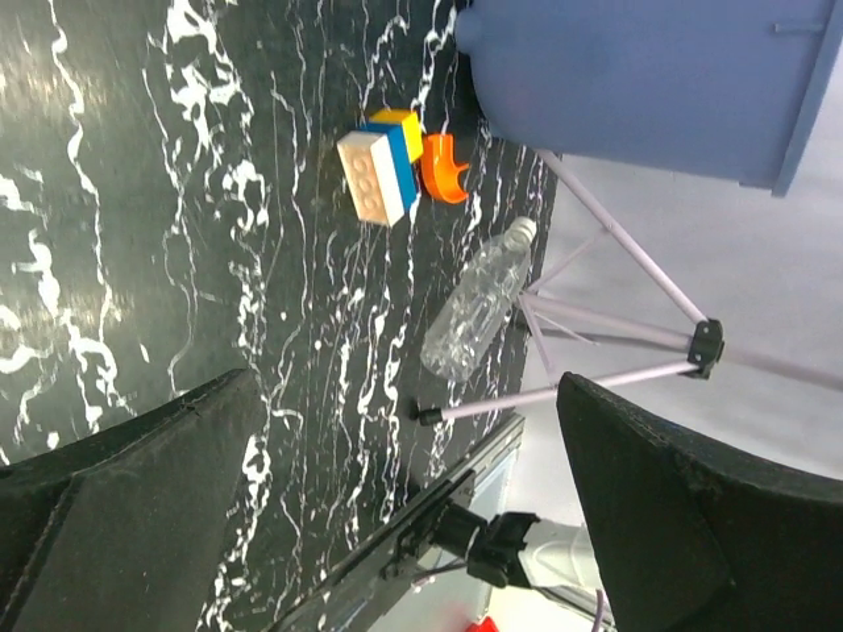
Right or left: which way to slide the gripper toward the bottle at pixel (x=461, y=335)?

right

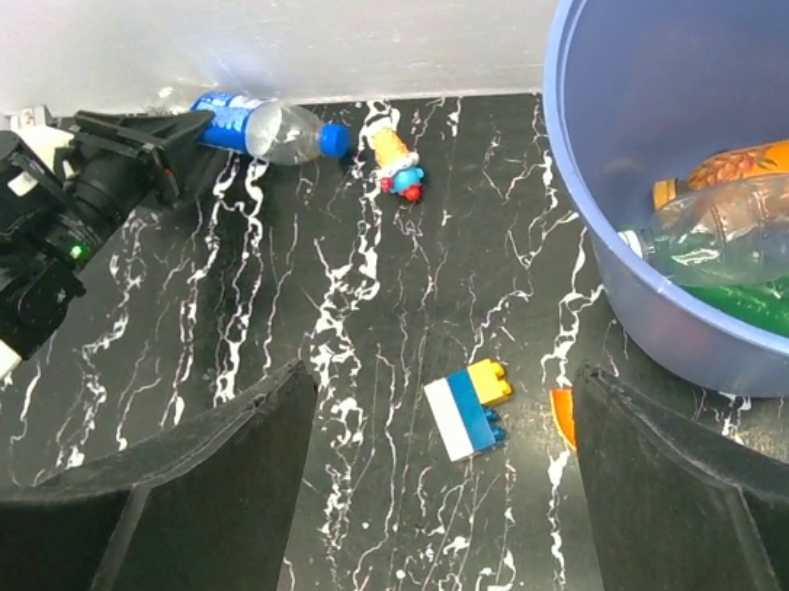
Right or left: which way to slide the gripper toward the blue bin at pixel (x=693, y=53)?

right

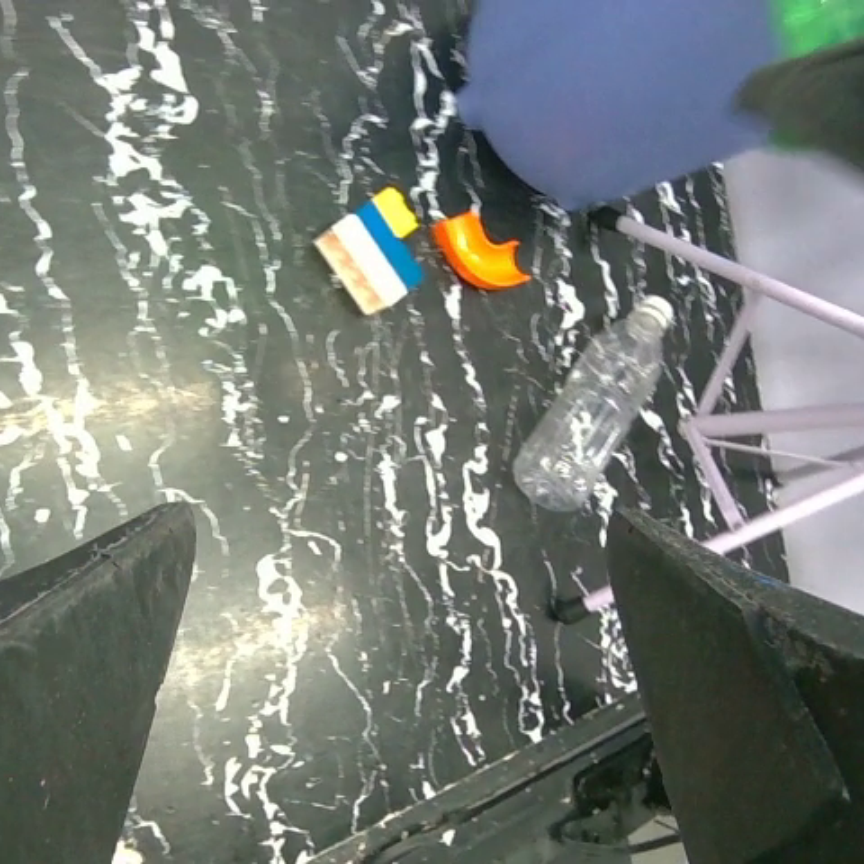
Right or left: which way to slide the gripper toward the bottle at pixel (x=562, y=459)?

right

